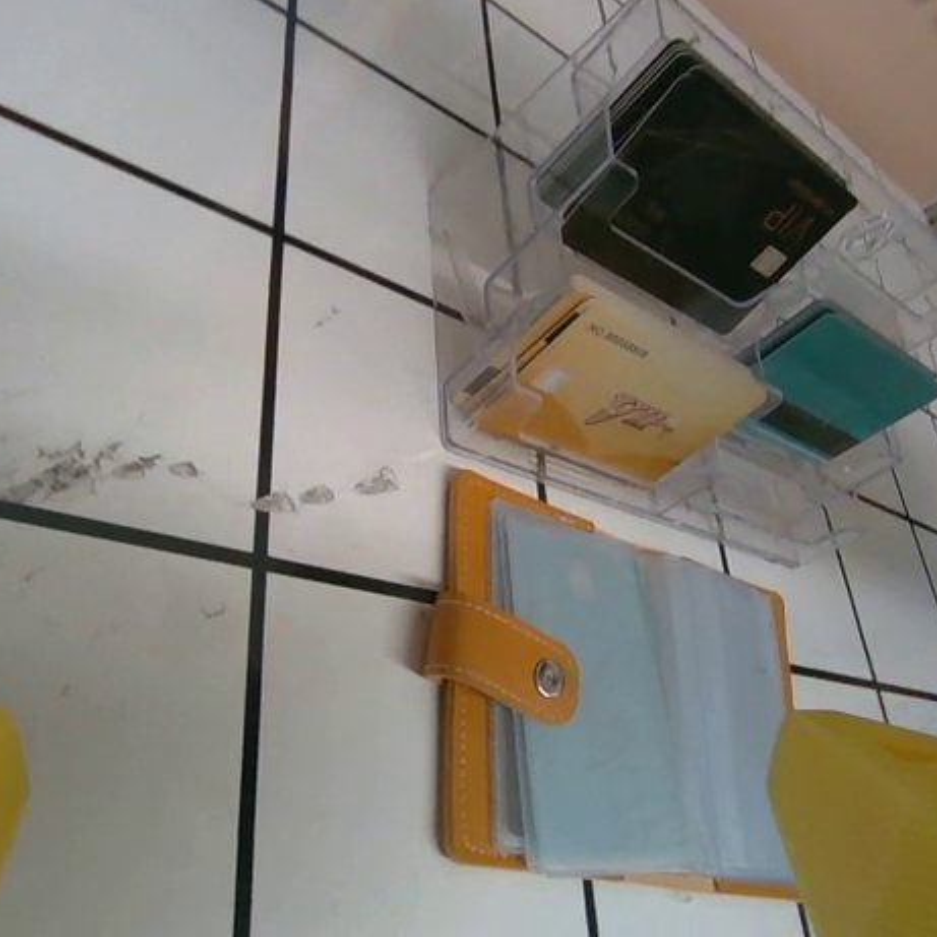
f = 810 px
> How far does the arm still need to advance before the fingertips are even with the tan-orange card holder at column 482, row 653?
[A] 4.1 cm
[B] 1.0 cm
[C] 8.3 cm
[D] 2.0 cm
C
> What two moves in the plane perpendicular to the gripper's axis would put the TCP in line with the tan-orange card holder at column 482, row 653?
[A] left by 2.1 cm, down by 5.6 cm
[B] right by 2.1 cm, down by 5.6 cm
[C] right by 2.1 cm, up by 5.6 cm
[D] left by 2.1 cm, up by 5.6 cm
B
